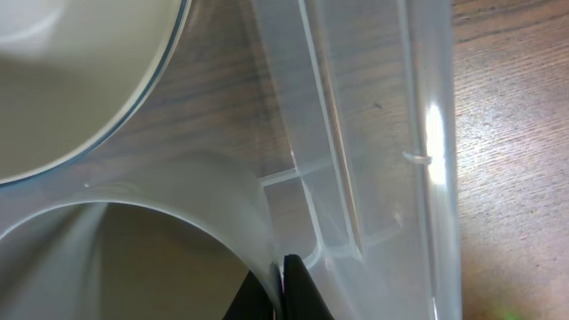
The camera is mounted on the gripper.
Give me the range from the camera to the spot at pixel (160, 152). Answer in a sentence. Looking through the camera, the spot at pixel (160, 152) is about 18.8 cm away.
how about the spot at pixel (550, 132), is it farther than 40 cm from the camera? No.
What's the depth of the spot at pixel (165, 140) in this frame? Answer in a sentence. The distance between the lens and the spot at pixel (165, 140) is 18.6 cm.
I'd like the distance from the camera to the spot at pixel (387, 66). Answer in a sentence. The spot at pixel (387, 66) has a depth from the camera of 18.3 cm.
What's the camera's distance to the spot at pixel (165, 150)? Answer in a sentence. The camera depth at the spot at pixel (165, 150) is 18.8 cm.
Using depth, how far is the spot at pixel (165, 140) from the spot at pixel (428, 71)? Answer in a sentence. A straight line from the spot at pixel (165, 140) to the spot at pixel (428, 71) would be 15.7 cm long.
